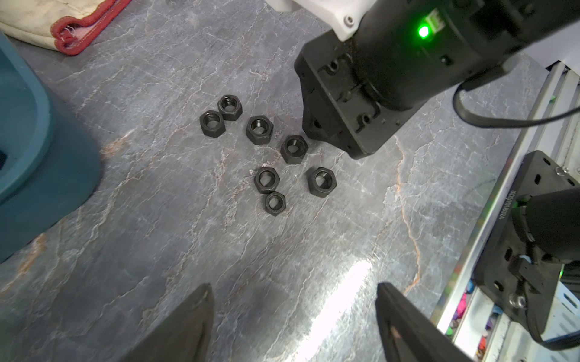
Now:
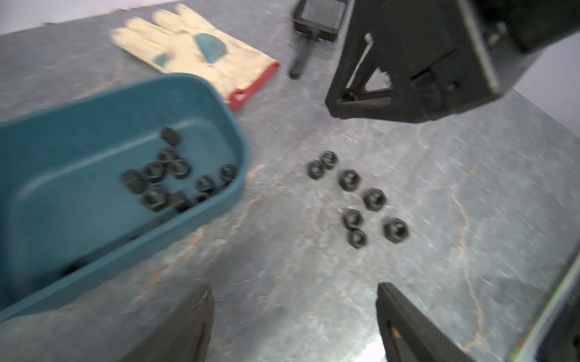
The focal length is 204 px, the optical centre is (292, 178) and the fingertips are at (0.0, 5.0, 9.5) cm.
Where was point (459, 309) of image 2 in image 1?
[397, 254]
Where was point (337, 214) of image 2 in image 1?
[247, 177]
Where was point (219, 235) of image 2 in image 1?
[69, 245]
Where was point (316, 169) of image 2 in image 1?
[213, 123]
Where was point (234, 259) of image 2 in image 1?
[99, 272]
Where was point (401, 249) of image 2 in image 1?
[329, 202]
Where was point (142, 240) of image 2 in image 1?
out of view
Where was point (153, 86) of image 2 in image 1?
out of view
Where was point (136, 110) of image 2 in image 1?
out of view
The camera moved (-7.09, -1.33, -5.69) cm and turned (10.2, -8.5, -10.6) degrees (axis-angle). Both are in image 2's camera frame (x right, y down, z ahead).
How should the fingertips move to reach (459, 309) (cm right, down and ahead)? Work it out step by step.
In image 1: (397, 254)
Lens distortion: small
Corrected for the turn = (397, 254) rotated by (-10.2, 8.5, 10.6) degrees = (429, 335)
Shift in x = 429 - 459 = -30 px
Pixels from centre = 429 - 292 = 137 px
Depth = (focal length × move right - pixels from centre × move ahead) / shift = (204 × (-7.09) - 137 × (-5.69)) / (-30) = (-1446.36 - (-779.53)) / (-30) = -666.83 / (-30) = 22.2 cm
Right of the camera ≈ 18.3 cm
Down from the camera ≈ 13.4 cm
From the fingertips = (right, down, depth) - fingertips = (18.3, 13.4, 22.2) - (0.0, 5.0, 9.5) = (18.3, 8.4, 12.7) cm
Is that point where the fingertips would close? no
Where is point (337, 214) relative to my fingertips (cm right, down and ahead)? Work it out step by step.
In image 1: (247, 177)
Lens distortion: small
Corrected for the turn = (247, 177) rotated by (-10.2, 8.5, 10.6) degrees = (275, 208)
Shift in x = 275 - 337 = -62 px
Pixels from centre = 275 - 292 = -17 px
Depth = (focal length × move right - pixels from centre × move ahead) / shift = (204 × (-7.09) - (-17) × (-5.69)) / (-62) = (-1446.36 - 96.73) / (-62) = -1543.09 / (-62) = 24.9 cm
Right of the camera ≈ 5.5 cm
Down from the camera ≈ 4.2 cm
From the fingertips = (right, down, depth) - fingertips = (5.5, 4.2, 24.9) - (0.0, 5.0, 9.5) = (5.5, -0.8, 15.4) cm
Is that point where the fingertips would close? no
